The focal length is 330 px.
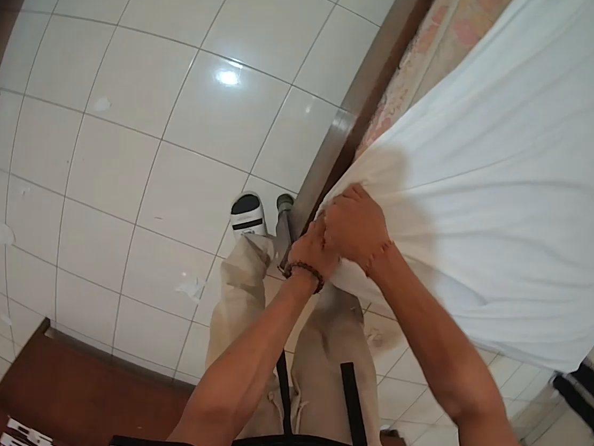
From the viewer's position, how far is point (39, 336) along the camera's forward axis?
107.7 centimetres

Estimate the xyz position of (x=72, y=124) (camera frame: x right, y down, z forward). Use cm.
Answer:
(-73.0, -34.6, 86.8)

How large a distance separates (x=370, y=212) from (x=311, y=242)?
0.391ft

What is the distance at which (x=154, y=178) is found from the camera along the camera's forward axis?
96.6cm

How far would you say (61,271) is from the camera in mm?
1049

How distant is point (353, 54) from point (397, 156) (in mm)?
509

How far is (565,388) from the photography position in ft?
5.211

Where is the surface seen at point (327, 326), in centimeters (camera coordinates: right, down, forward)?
(6.8, 22.7, 70.4)

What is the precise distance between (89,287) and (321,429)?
1063 millimetres

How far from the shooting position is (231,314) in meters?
0.577

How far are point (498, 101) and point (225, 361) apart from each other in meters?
0.560

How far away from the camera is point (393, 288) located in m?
0.384

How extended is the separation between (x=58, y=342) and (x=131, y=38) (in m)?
1.252

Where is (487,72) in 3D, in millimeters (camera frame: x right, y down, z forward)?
(300, -251, 427)

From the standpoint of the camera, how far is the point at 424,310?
352 millimetres

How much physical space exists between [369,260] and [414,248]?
0.449ft

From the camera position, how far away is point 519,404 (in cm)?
161.0

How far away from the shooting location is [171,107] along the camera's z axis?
89.9 centimetres
